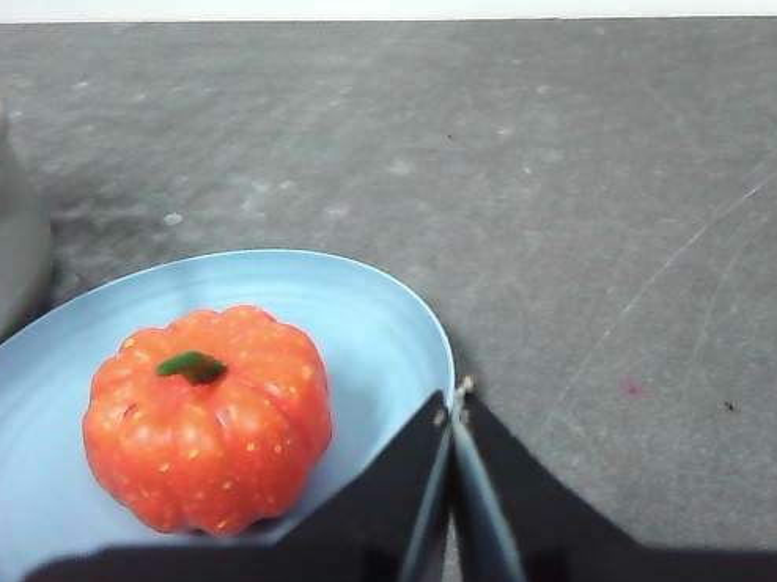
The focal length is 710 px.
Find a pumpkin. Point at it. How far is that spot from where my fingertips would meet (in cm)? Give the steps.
Where the fingertips would meet: at (452, 408), depth ≈ 13.4 cm
Pumpkin: at (208, 419), depth ≈ 22.0 cm
Forward = object depth − fingertip depth = 22.0 − 13.4 = 8.6 cm
Right of the fingertips ≈ -7.6 cm
Down from the fingertips ≈ 2.0 cm
Total distance = √(forward² + right² + down²) = √(8.6² + (-7.6)² + 2.0²) = 11.6 cm
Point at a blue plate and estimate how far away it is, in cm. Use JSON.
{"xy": [22, 502], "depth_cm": 26.2}
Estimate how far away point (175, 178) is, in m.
0.478
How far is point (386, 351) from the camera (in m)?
0.311
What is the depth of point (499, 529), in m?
0.082
